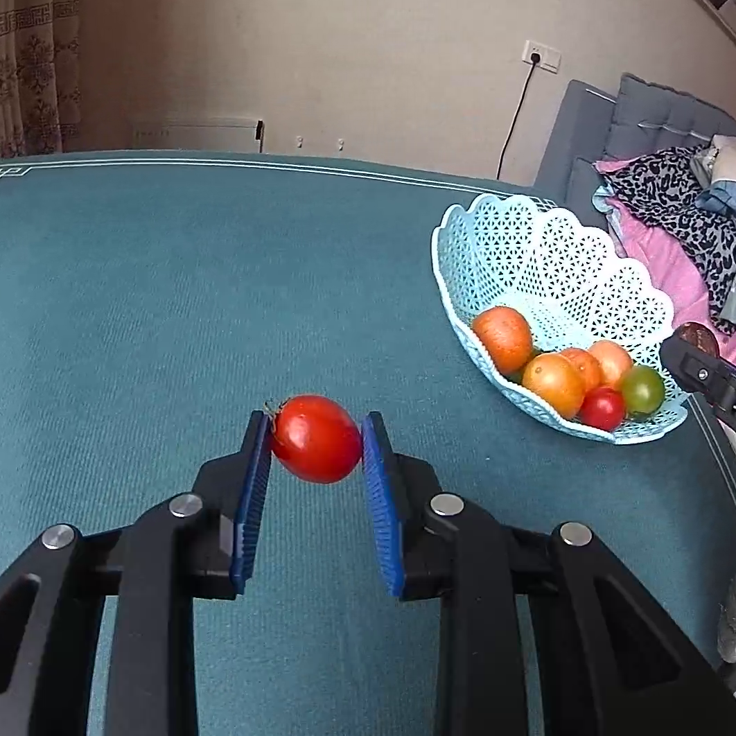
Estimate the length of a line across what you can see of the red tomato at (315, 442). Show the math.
Real size ≈ 2.6 cm
Endpoints: (314, 483), (318, 395)
Size in pixels = √((318 - 314)² + (483 - 395)²) = 88 px
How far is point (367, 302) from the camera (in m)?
0.292
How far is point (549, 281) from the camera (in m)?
0.321
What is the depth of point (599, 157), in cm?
133.8
